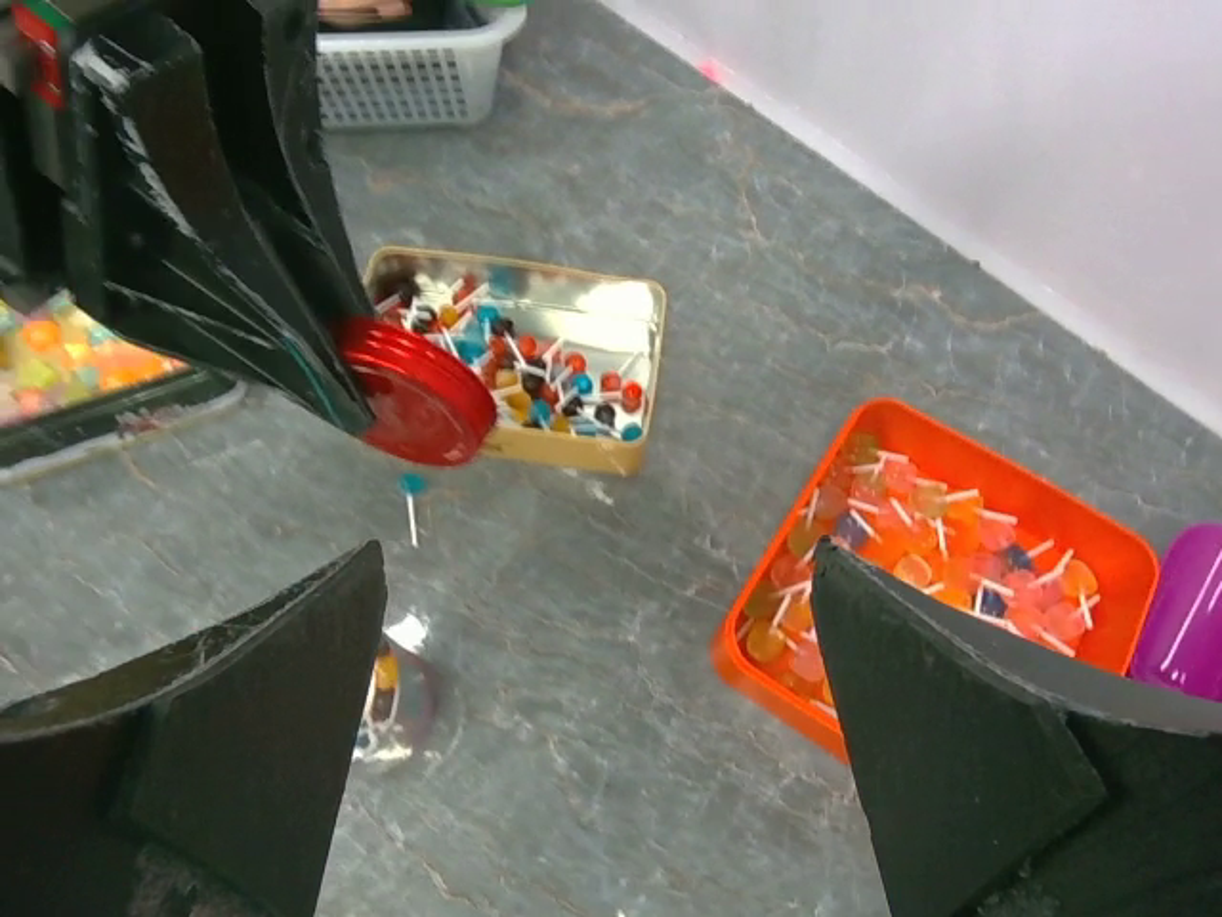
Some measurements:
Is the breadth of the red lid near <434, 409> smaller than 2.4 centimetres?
No.
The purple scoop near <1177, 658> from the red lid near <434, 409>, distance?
Close to 42.2 centimetres.
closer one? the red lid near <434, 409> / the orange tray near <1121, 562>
The red lid sits closer.
